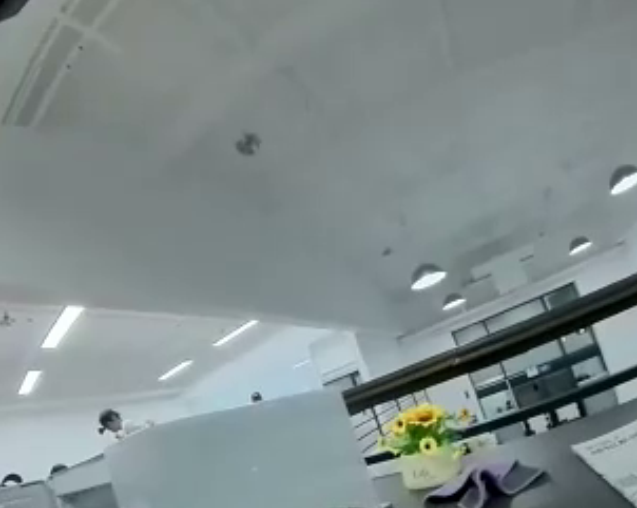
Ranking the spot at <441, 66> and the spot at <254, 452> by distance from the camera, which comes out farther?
the spot at <441, 66>
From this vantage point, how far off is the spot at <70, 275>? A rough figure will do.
1.9 metres
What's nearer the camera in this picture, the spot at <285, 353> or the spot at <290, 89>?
the spot at <290, 89>
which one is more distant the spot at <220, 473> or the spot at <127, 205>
the spot at <127, 205>
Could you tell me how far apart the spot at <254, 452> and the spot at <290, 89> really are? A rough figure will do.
3.1 metres
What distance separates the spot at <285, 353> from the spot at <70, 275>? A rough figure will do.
4.3 metres
